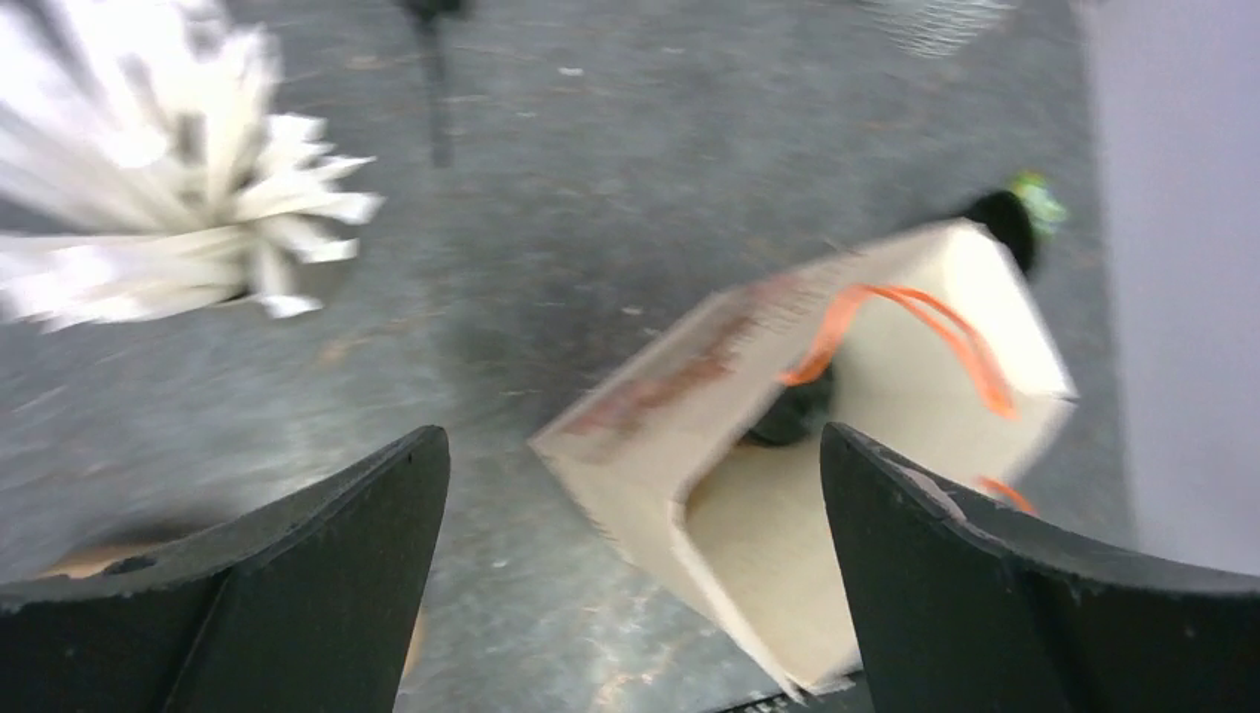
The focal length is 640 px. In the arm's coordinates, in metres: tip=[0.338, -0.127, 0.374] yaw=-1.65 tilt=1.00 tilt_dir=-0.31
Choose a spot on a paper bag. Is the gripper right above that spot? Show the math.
Paper bag: pixel (632, 459)
Going straight down, the gripper lands at: (474, 417)
Offset right in the picture ≈ 0.056 m
Offset up in the picture ≈ -0.019 m
Picture right, in the arm's axes = (cos(yaw), sin(yaw)) = (cos(-1.65), sin(-1.65)) = (-0.079, -0.997)
Picture up, in the arm's axes = (-sin(yaw), cos(yaw)) = (0.997, -0.079)
Move = offset right × picture right + offset up × picture up = 0.056 × (-0.079, -0.997) + (-0.019) × (0.997, -0.079) = (-0.023, -0.054) m
Goal = tip + move = (0.338, -0.127) + (-0.023, -0.054) = (0.315, -0.181) m
Length of the move = √((-0.023)² + (-0.054)²) = 0.059 m
Lined up (within 0.02 m)? 0.059 ≥ 0.02, so no
